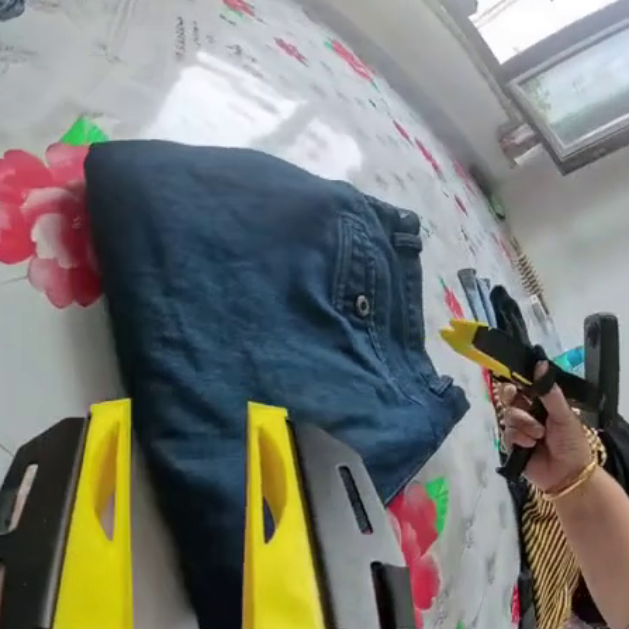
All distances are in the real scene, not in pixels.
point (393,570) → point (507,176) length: 233.8 centimetres
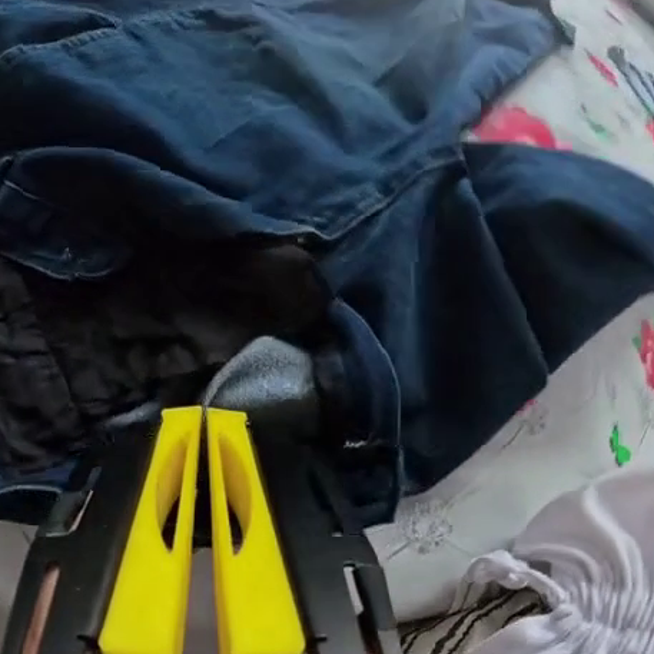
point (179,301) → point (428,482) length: 15.9 centimetres
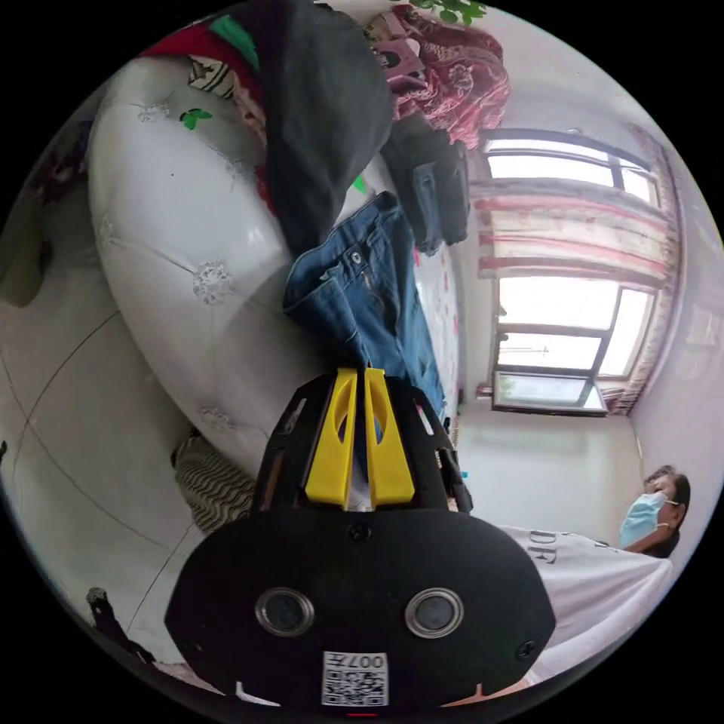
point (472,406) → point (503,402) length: 51.5 centimetres
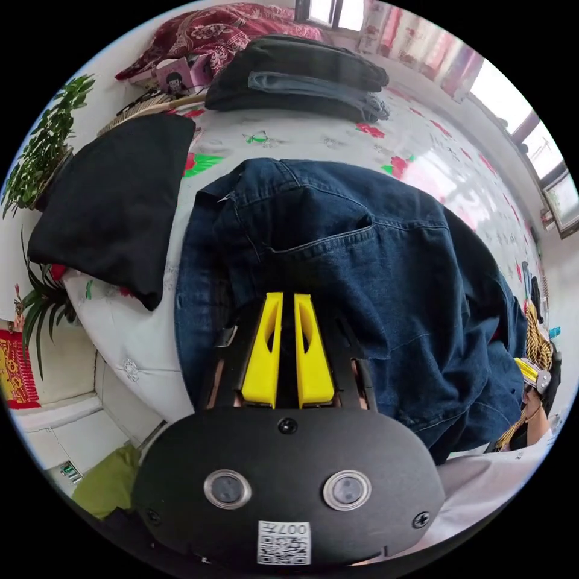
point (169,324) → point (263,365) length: 15.1 centimetres
